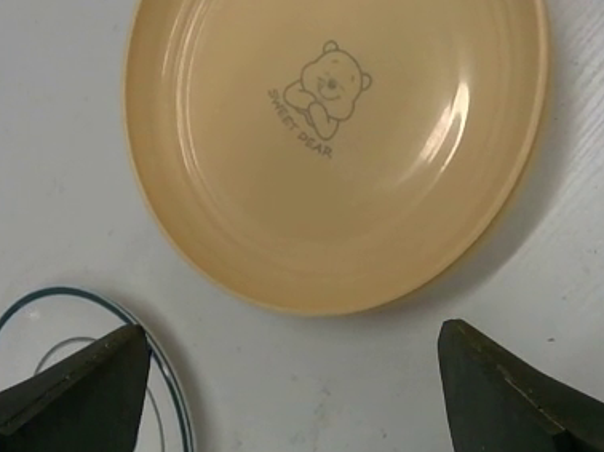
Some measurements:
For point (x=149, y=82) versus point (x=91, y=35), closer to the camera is point (x=149, y=82).
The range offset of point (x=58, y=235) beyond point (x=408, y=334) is 4.5 inches.
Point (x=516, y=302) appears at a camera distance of 10.3 inches.
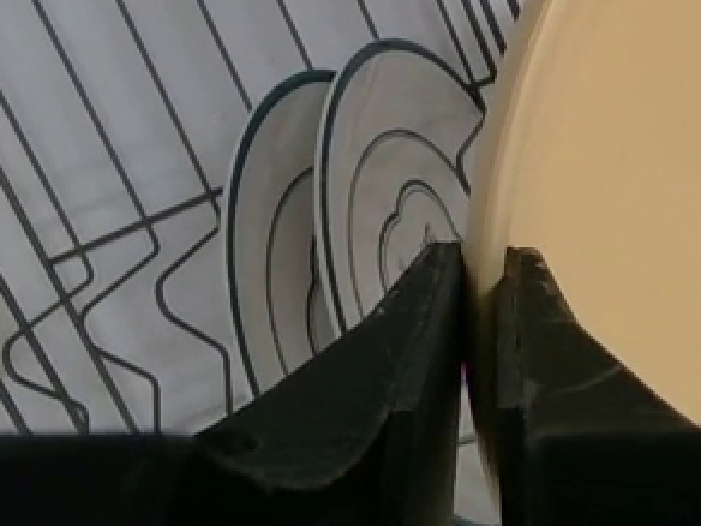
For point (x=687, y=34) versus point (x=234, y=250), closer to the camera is point (x=687, y=34).
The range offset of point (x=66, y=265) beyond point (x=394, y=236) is 3.9 inches.
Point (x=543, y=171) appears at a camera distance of 6.0 inches.
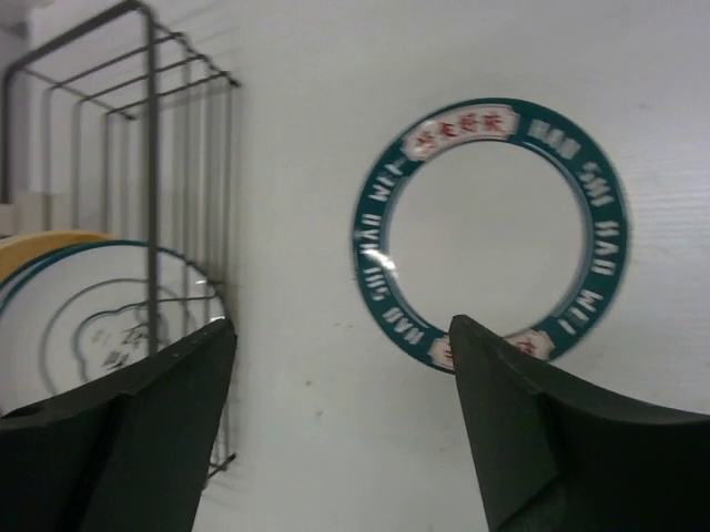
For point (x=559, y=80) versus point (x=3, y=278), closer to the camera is point (x=559, y=80).
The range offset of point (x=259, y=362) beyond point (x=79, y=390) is 12.3 inches.
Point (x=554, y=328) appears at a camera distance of 10.2 inches.
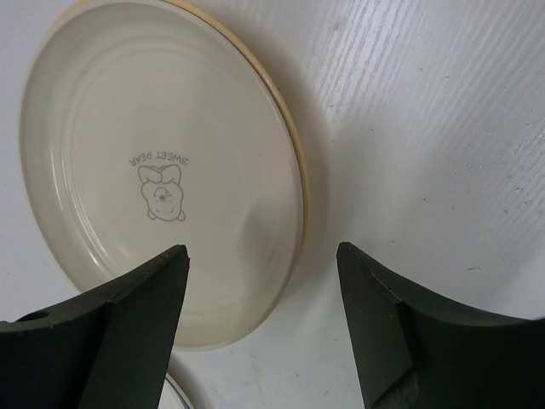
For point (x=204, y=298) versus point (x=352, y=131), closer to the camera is point (x=352, y=131).
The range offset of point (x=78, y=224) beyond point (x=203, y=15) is 3.4 inches.
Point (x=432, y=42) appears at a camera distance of 5.4 inches.
